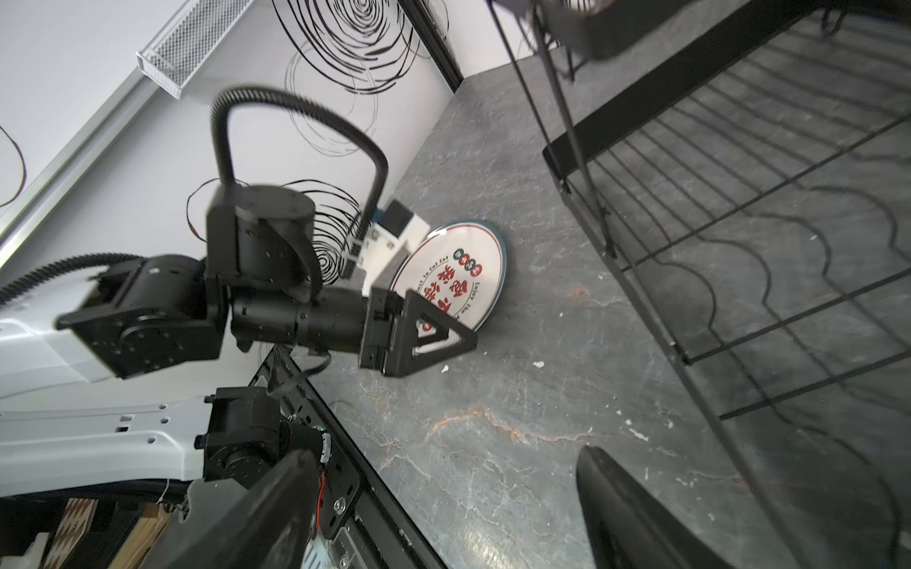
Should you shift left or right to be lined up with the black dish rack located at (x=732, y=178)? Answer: right
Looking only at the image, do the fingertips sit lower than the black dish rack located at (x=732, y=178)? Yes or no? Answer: Yes
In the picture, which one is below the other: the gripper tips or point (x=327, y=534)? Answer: Point (x=327, y=534)
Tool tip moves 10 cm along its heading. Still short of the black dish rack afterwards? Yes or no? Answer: Yes
